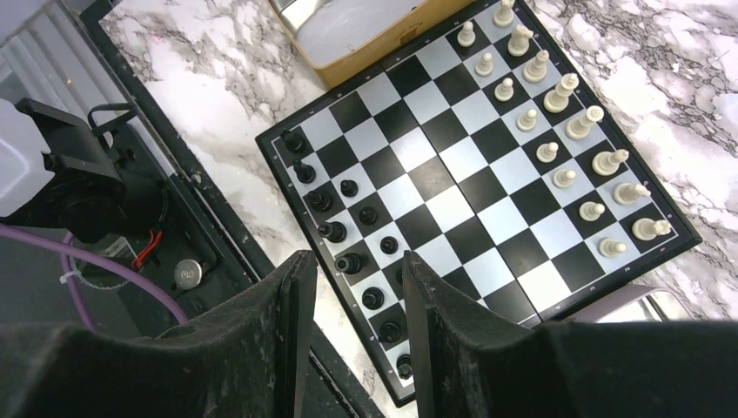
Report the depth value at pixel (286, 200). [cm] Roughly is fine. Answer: 36
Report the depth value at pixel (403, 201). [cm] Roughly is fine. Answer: 34
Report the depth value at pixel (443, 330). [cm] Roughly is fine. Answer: 7
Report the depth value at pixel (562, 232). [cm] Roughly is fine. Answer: 31
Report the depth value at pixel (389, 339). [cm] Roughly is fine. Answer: 32
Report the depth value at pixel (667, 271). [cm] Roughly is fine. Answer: 31
